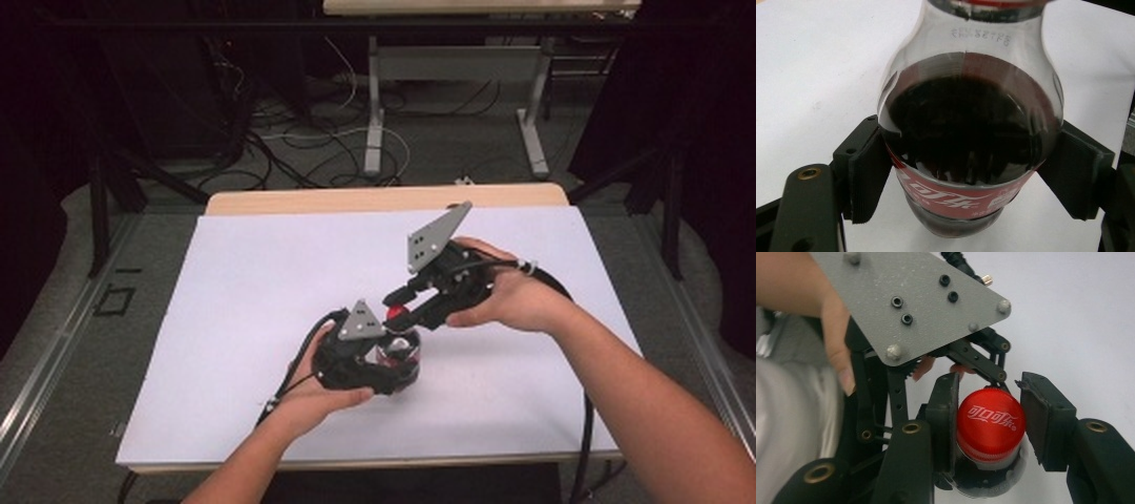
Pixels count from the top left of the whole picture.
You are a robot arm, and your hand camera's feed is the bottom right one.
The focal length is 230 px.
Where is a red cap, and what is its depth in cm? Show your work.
Location: (990, 425)
Edge pixels: (991, 388), (991, 461)
Size in pixels = 461 - 388 = 73 px
Real size ≈ 3.4 cm
Distance from the camera = focal length · real size / size in pixels = 230 · 3.4 / 73 = 10.7 cm
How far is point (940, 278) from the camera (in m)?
0.091
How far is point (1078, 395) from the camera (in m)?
0.301
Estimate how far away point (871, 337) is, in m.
0.087
